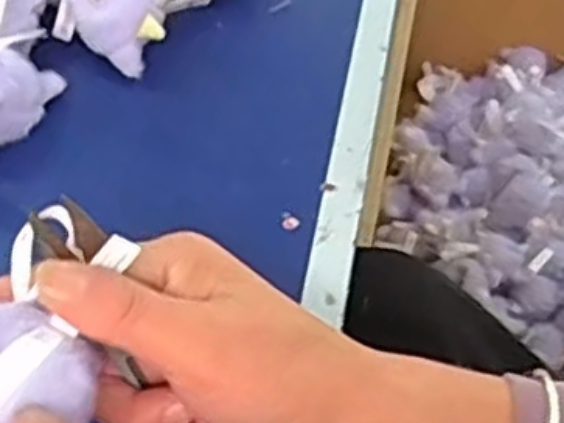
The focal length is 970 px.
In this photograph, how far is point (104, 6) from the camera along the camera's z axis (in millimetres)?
513

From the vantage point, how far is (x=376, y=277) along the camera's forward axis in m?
0.51

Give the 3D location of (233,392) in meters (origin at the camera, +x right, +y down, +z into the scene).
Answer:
(-0.016, 0.060, 0.318)

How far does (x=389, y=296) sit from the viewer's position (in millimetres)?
499

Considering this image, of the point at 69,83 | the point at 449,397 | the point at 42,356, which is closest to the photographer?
the point at 42,356

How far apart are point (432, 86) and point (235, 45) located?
2.443 ft

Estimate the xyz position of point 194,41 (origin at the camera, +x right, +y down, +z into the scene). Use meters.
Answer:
(-0.049, -0.096, 0.549)

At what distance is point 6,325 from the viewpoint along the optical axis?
30.8 cm

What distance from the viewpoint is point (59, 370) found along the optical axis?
12.06 inches

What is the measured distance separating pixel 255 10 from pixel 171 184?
142 millimetres

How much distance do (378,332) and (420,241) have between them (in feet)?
2.06

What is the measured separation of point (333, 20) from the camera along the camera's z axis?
22.43 inches

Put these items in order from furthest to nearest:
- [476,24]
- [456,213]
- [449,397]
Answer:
1. [476,24]
2. [456,213]
3. [449,397]

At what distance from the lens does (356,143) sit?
50.0cm

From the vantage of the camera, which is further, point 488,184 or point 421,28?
point 421,28

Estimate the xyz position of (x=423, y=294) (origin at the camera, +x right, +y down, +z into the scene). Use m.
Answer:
(0.073, 0.043, 0.508)

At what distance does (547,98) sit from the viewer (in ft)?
3.91

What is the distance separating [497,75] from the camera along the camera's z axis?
124.2cm

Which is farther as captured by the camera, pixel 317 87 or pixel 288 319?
pixel 317 87

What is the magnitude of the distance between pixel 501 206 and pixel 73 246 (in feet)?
2.74

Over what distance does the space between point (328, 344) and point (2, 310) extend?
0.11m

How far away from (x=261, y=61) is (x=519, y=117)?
672 mm

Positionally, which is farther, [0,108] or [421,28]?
[421,28]
